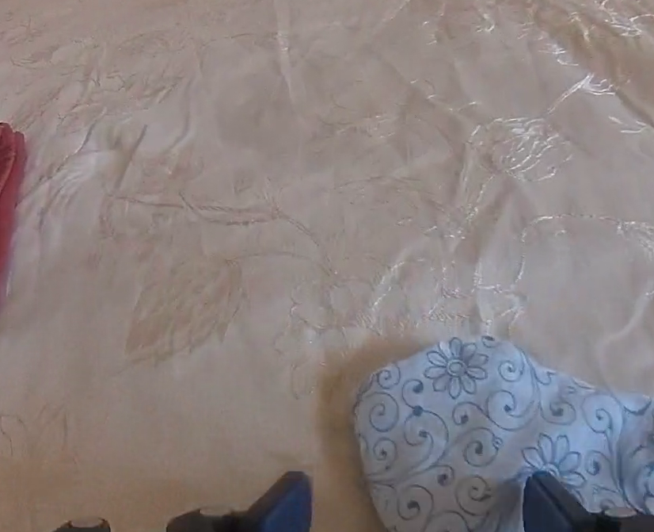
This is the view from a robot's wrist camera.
<question>Compute the depth of the spot at pixel (340,386) in camera coordinates.</question>
<answer>around 211 millimeters</answer>
<question>Give the depth of the spot at pixel (532,315) relative to the camera.</question>
<answer>around 219 millimeters</answer>
<question>Give the depth of the spot at pixel (207,44) relative to the camera.</question>
<answer>around 438 millimeters</answer>
<question>How far is the spot at pixel (351,394) away from the spot at pixel (207,166)?</question>
<answer>around 171 millimeters</answer>
<question>Depth reading at the spot at pixel (351,394)?</question>
<answer>around 208 millimeters</answer>
<question>Using depth, how far is the spot at pixel (532,315) from the spot at pixel (340,386)?</question>
<answer>around 80 millimeters</answer>
<question>Any idea how far the spot at pixel (207,44) is from the spot at pixel (621,128)?</question>
<answer>around 309 millimeters</answer>
<question>The spot at pixel (621,128) — depth?</question>
<answer>around 295 millimeters</answer>
